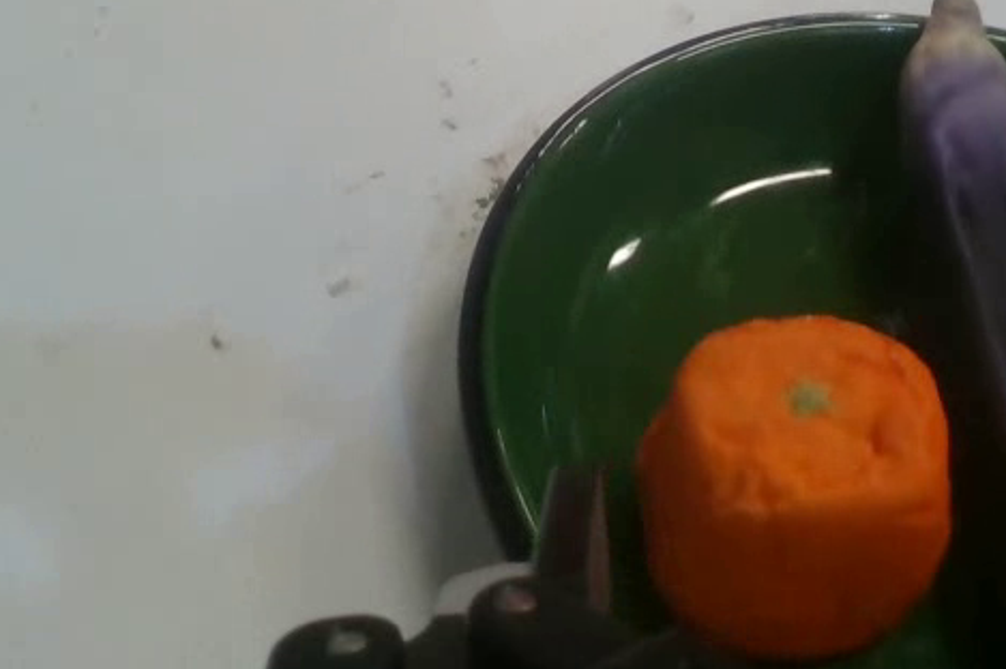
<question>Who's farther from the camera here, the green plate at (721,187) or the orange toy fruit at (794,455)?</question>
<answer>the green plate</answer>
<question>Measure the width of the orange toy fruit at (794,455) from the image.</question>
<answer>Close to 6.3 cm.</answer>
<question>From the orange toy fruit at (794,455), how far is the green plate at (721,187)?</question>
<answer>11.6 cm</answer>
